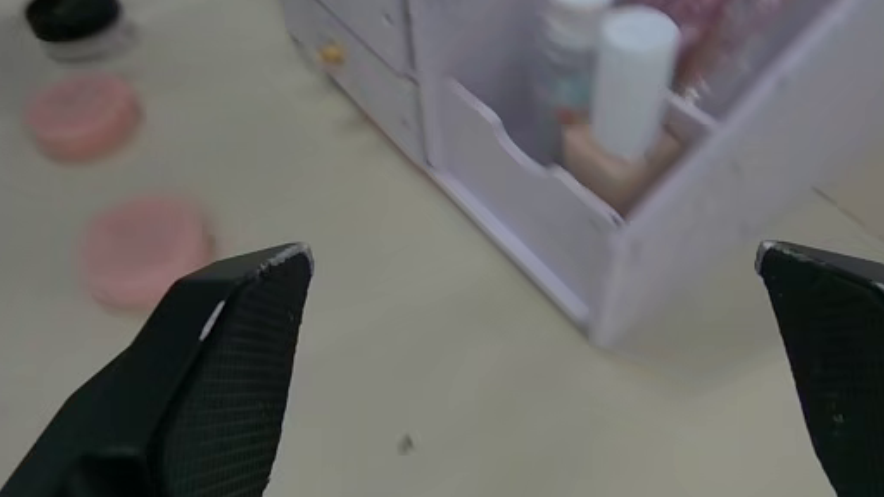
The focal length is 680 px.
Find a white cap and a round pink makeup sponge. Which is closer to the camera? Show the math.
White cap: pixel (641, 38), depth ≈ 20.3 cm
Round pink makeup sponge: pixel (145, 242), depth ≈ 29.9 cm
Depths: 20.3 < 29.9
Closer: white cap
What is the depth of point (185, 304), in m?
0.072
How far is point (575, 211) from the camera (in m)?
0.236
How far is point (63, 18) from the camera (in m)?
0.387
